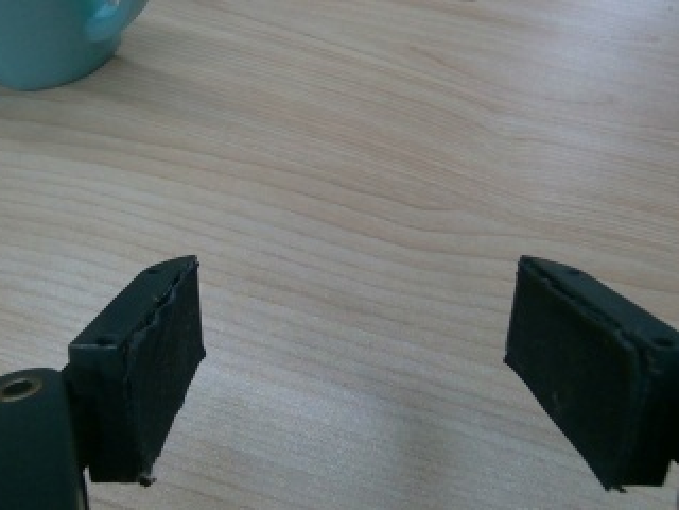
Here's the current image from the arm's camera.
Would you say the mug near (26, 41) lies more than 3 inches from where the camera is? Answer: Yes
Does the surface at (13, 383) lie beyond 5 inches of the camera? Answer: No
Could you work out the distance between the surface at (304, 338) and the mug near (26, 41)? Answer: 6.1 inches
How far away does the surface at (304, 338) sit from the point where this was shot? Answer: 5.5 inches
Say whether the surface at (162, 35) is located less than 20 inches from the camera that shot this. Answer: Yes
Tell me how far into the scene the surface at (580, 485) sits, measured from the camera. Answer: 4.9 inches
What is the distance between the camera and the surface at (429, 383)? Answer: 5.3 inches
